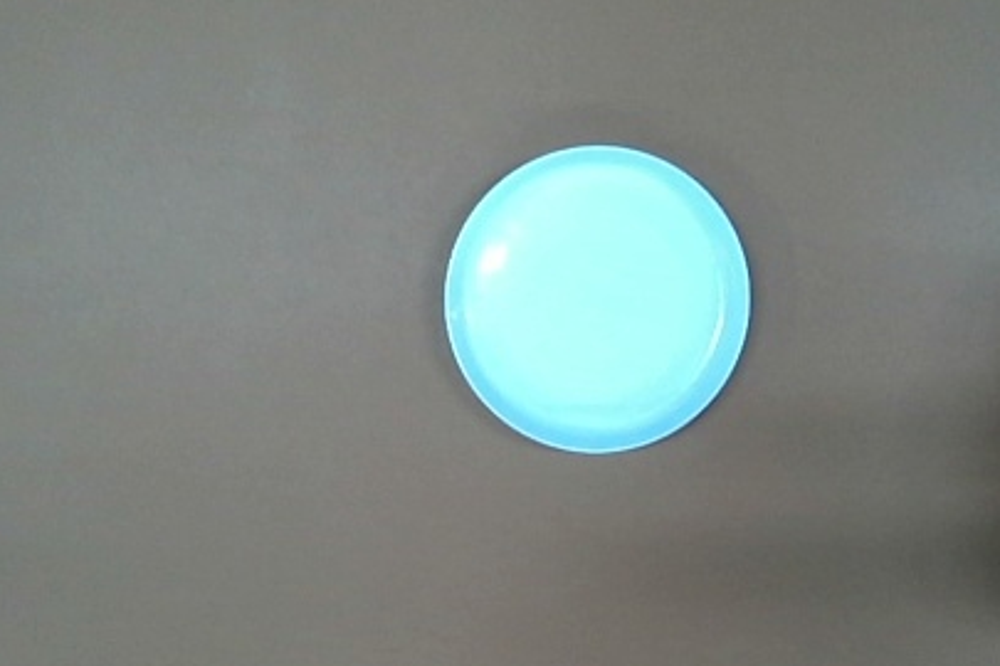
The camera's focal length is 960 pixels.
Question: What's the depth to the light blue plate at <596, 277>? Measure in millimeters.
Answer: around 592 millimeters

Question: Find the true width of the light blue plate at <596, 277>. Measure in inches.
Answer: around 7.3 inches

